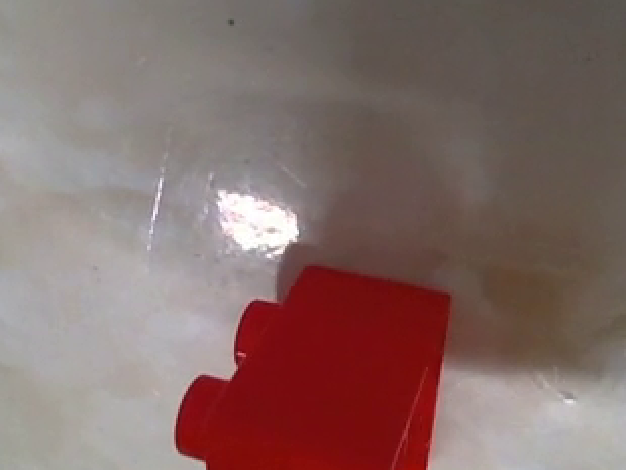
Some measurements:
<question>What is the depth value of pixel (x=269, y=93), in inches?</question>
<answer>Estimated at 4 inches.</answer>
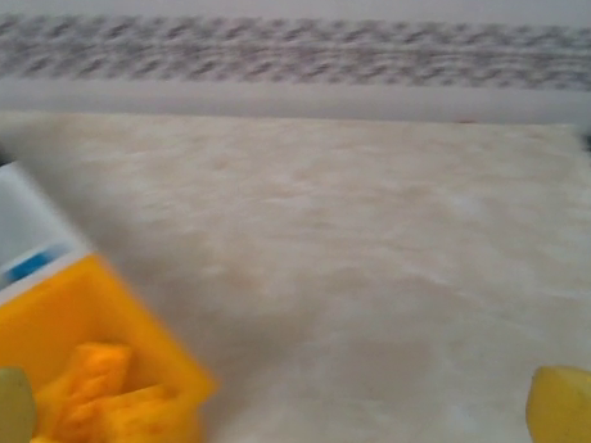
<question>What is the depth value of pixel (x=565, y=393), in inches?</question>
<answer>Estimated at 3 inches.</answer>
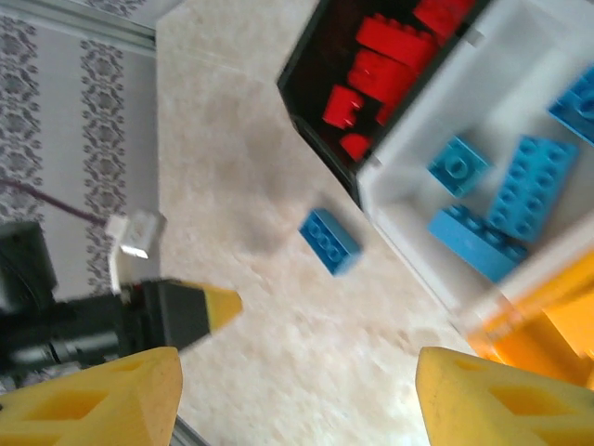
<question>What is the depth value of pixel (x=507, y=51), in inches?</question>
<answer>Estimated at 8 inches.</answer>
